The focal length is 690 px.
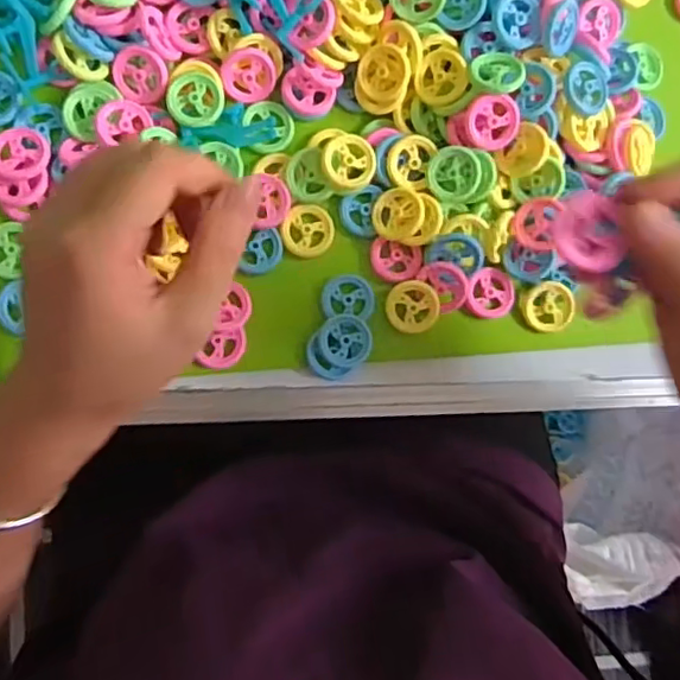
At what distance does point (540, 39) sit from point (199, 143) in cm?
19.4

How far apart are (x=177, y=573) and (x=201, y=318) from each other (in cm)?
15.8

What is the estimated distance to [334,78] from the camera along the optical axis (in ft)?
1.26

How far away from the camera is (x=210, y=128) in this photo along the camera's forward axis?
375 millimetres

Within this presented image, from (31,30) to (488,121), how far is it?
243 millimetres

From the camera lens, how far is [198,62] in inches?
14.67

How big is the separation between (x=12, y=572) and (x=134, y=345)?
0.564ft

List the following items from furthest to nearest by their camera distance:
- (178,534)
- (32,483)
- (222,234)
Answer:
(178,534), (32,483), (222,234)

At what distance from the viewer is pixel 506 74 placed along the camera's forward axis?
1.213ft

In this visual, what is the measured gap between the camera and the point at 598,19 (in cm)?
40.6

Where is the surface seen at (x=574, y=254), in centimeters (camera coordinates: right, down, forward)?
(9.4, -3.4, 27.5)

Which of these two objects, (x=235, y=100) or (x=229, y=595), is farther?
(x=235, y=100)

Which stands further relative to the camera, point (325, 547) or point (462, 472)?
point (462, 472)

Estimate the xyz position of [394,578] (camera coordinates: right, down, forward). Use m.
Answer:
(0.028, 0.124, 0.358)

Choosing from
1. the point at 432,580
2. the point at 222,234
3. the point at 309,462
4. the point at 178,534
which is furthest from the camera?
the point at 309,462

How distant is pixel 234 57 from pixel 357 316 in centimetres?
15.6

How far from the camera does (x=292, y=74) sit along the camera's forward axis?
0.38 metres

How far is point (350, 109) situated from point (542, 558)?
1.104 ft

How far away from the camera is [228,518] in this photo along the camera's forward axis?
0.41 meters

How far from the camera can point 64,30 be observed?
35.3 centimetres

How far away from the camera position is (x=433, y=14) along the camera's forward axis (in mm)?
374

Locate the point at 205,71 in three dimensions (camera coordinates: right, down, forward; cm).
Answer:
(-7.2, -14.5, 37.1)
